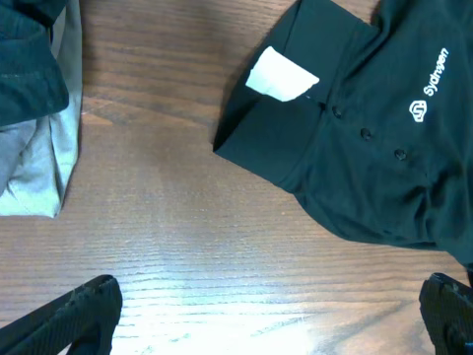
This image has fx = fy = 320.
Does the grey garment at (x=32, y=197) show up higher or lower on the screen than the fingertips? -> higher
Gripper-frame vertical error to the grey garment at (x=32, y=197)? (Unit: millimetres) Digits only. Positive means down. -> 43
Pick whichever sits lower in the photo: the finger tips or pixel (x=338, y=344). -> pixel (x=338, y=344)
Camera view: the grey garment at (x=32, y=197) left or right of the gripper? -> left
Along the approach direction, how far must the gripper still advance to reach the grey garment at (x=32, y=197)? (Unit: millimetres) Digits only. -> 131
